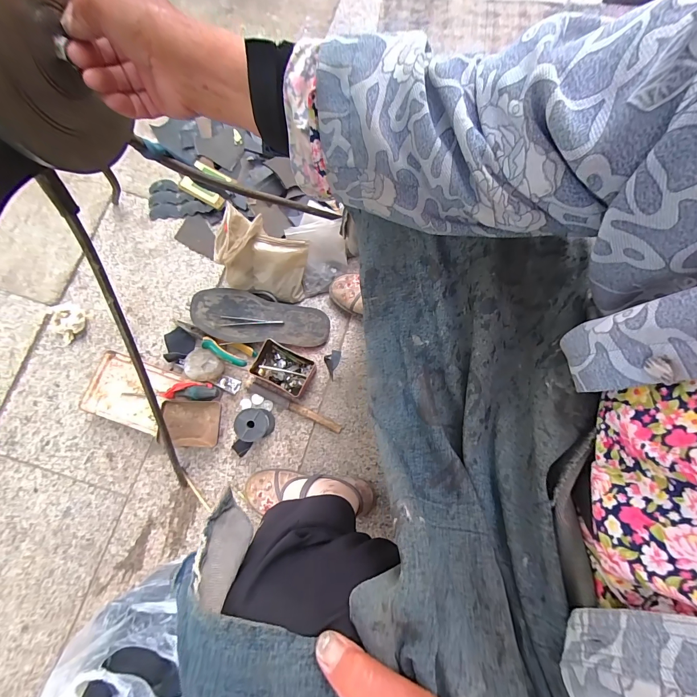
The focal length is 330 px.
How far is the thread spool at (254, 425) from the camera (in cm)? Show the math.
Edge pixels: (233, 425), (274, 425)
Actual size across the line of sight ≈ 8.1 cm
Apparent size = 274 − 233 = 41 px
Distance = focal length × actual size ÷ apparent size = 330 × 8.1 ÷ 41 = 65.2 cm
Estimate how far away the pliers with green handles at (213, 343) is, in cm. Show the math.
Edge pixels: (175, 322), (253, 355)
Actual size across the line of sight ≈ 17.9 cm
Apparent size = √((253 − 175)² + (355 − 322)²) = 85 px
Distance = focal length × actual size ÷ apparent size = 330 × 17.9 ÷ 85 = 69.5 cm
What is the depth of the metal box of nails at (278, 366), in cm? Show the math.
Edge pixels: (256, 357), (309, 384)
Actual size across the line of sight ≈ 12.5 cm
Apparent size = √((309 − 256)² + (384 − 357)²) = 59 px
Distance = focal length × actual size ÷ apparent size = 330 × 12.5 ÷ 59 = 69.9 cm
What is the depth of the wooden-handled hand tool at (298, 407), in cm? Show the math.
Edge pixels: (245, 383), (341, 430)
Actual size across the line of sight ≈ 22.6 cm
Apparent size = √((341 − 245)² + (430 − 383)²) = 107 px
Distance = focal length × actual size ÷ apparent size = 330 × 22.6 ÷ 107 = 69.7 cm
